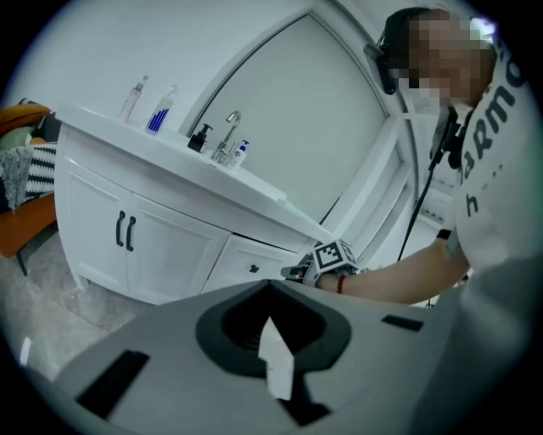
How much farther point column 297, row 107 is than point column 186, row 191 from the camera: 54.7 cm.
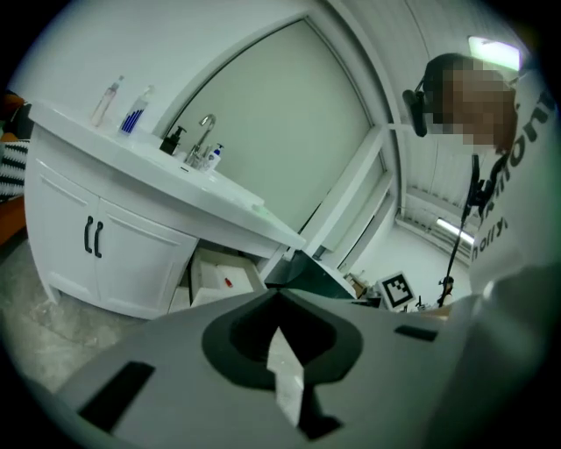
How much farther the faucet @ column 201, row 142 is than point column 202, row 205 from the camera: 24.0 cm.
